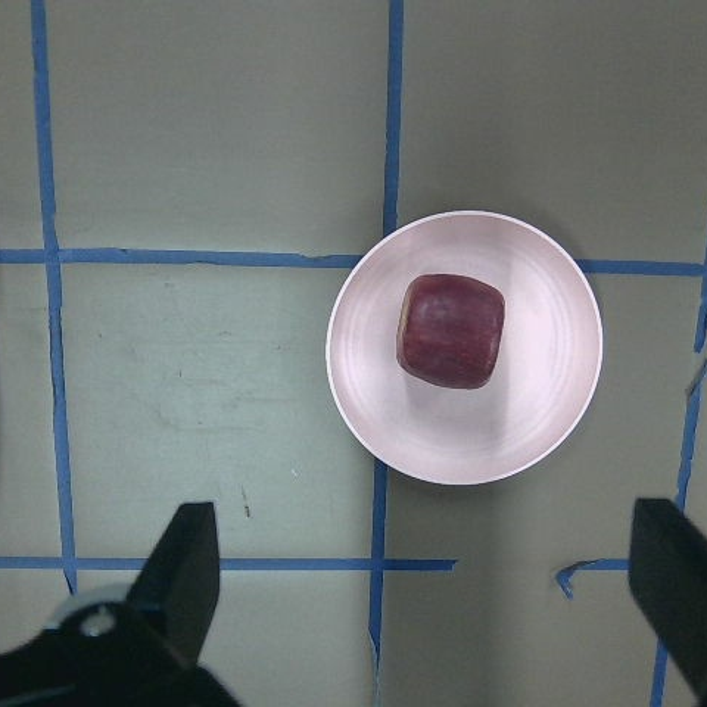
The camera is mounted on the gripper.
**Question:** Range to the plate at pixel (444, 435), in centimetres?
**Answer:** 51.0 centimetres

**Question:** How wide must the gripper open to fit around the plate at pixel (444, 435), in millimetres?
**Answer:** 193 millimetres

